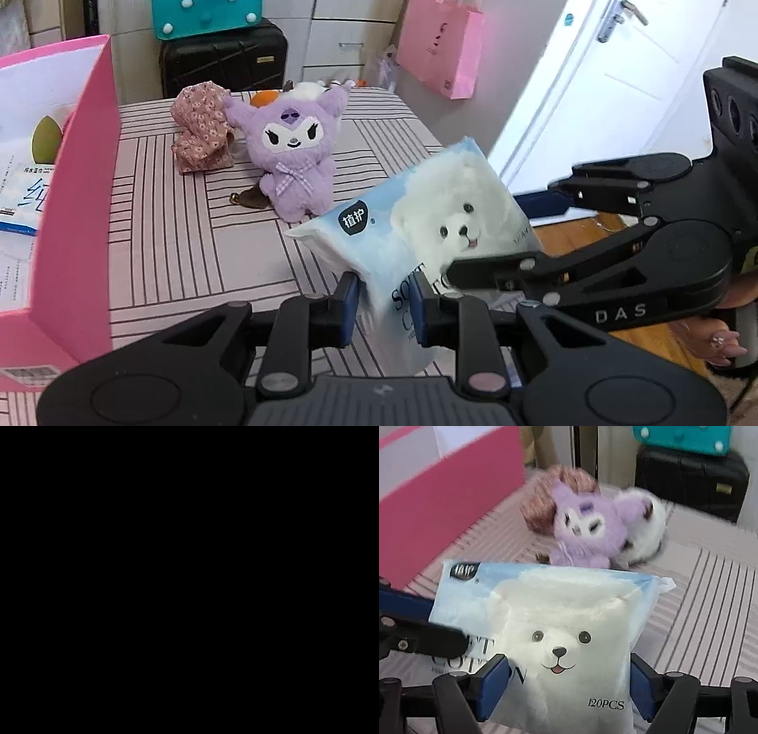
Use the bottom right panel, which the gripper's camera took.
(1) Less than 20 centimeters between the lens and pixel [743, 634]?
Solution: No.
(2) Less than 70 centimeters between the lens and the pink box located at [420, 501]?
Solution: Yes.
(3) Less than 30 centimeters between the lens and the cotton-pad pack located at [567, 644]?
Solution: Yes.
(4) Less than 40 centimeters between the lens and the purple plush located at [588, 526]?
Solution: Yes.
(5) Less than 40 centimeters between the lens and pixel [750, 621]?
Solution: Yes.
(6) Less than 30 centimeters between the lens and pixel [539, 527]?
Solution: No.
